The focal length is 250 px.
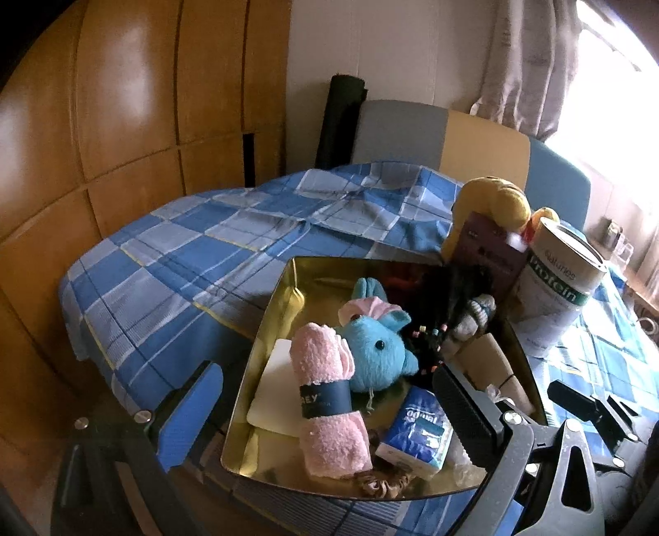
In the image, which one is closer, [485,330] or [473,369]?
[473,369]

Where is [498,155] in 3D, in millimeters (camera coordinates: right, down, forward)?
(677, -525, 728)

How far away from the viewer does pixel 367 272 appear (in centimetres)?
34.5

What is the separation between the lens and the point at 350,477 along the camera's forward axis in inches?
6.21

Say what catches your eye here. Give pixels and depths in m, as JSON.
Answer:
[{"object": "checked-cloth counter", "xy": [173, 263], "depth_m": 0.402}, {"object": "gold tin tray", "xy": [263, 330], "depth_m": 0.242}, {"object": "blue plush toy", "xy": [377, 350], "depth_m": 0.211}]

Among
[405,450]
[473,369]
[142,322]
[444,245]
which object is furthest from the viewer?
[444,245]

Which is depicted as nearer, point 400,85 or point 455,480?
point 455,480

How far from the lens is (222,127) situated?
2.776ft

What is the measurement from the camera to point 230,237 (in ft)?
1.570

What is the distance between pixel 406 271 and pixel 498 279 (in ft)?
0.454

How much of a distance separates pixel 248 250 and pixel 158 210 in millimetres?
442

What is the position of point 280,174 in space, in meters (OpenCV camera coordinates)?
(-0.273, -0.668, 1.372)

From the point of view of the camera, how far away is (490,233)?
0.285m

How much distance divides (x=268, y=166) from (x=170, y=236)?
0.925m

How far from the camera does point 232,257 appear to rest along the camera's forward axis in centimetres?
42.3

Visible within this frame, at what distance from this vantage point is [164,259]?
1.342 ft

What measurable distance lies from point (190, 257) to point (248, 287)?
0.529 feet

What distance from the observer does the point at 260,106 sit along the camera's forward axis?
0.991 m
